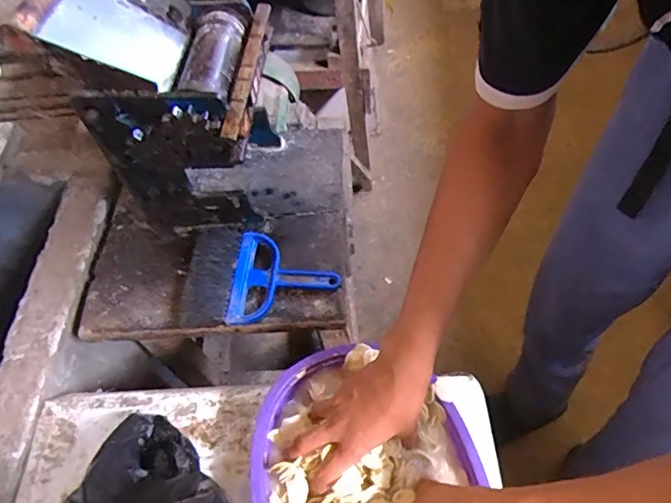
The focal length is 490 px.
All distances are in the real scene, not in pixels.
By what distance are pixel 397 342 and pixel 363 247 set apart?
102.4cm

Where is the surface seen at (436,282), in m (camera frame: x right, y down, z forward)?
(0.090, 0.028, 0.428)

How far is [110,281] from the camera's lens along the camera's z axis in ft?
2.31

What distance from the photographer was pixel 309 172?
782mm

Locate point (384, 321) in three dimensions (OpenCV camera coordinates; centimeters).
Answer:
(13.3, 18.7, 130.9)

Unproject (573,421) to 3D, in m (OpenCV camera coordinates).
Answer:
(0.547, 0.389, 1.095)

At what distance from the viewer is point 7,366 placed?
662 millimetres

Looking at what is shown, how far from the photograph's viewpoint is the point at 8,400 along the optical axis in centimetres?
63.7

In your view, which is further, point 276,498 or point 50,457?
point 50,457

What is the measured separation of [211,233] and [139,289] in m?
0.12

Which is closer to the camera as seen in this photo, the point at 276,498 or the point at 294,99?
the point at 276,498

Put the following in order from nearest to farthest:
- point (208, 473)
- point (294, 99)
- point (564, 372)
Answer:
point (208, 473) → point (564, 372) → point (294, 99)

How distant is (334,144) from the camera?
805 mm

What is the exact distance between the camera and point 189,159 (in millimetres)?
582

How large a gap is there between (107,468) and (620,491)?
0.43 m

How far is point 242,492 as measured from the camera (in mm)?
556

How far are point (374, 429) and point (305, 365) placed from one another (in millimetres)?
129

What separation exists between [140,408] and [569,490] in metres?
0.49

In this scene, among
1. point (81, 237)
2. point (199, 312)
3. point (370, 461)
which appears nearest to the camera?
point (370, 461)

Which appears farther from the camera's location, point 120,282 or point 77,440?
point 120,282

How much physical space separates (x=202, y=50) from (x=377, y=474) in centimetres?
50.2

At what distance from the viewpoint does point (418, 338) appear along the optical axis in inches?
16.81

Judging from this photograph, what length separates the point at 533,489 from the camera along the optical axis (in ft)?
1.17
